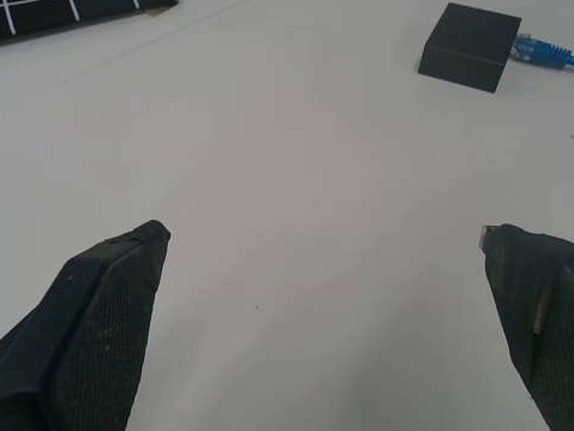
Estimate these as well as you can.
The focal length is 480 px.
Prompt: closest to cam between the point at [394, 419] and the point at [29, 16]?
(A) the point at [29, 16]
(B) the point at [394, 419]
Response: B

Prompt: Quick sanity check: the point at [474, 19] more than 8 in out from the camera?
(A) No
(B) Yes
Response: B

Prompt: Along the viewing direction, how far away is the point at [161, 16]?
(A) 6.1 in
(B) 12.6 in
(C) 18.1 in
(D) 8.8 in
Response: B

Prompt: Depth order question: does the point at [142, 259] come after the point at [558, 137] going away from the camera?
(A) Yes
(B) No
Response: B

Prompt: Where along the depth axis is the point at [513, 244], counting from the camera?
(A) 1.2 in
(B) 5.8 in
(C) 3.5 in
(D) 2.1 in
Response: C

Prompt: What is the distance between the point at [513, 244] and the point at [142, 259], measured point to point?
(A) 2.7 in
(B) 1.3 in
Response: A

